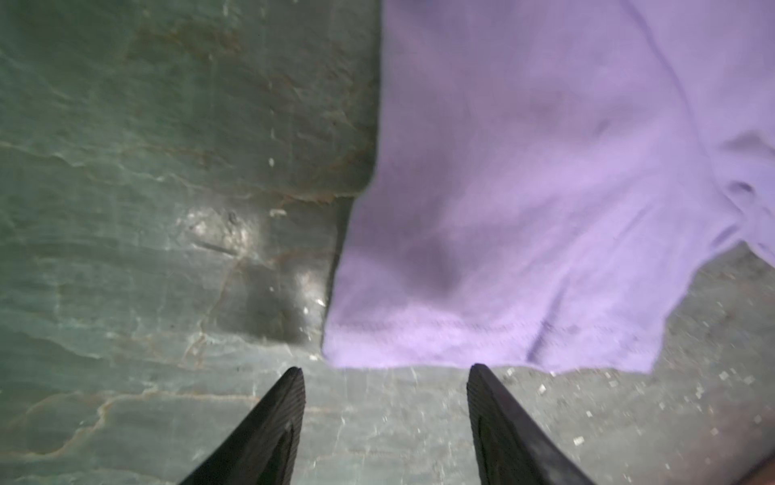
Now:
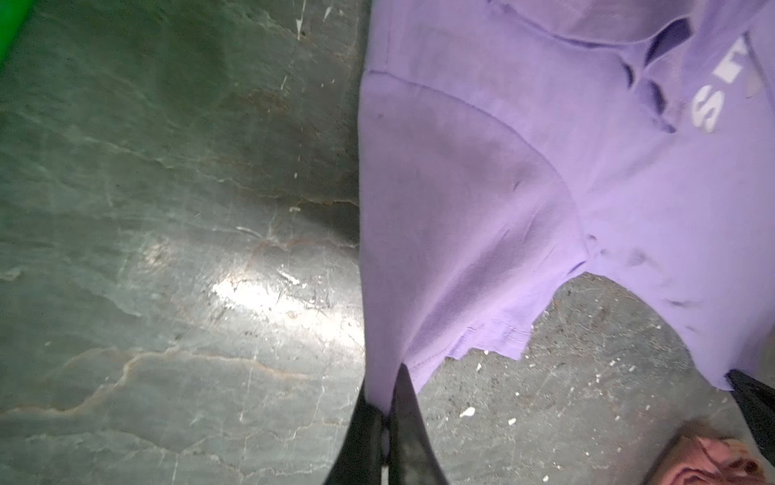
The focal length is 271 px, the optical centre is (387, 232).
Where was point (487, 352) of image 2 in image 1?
[559, 373]
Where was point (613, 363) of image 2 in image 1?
[724, 375]
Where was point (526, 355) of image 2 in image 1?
[606, 373]
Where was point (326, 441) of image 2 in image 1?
[352, 468]
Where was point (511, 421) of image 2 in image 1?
[577, 440]
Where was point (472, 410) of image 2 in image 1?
hidden
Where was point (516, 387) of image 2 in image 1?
[589, 407]
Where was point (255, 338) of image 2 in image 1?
[250, 374]
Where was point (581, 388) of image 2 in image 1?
[674, 404]
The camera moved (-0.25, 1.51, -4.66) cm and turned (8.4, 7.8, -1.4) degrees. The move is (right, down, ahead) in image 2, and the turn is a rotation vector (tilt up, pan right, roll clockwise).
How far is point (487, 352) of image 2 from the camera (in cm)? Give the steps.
Same point in image 1: (559, 373)
Lens distortion: small, but non-square pixels can throw off triangulation
Depth ≈ 19.2 cm
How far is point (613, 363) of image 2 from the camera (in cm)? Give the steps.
Same point in image 1: (724, 375)
Lens distortion: small, but non-square pixels can throw off triangulation
Depth ≈ 24.9 cm
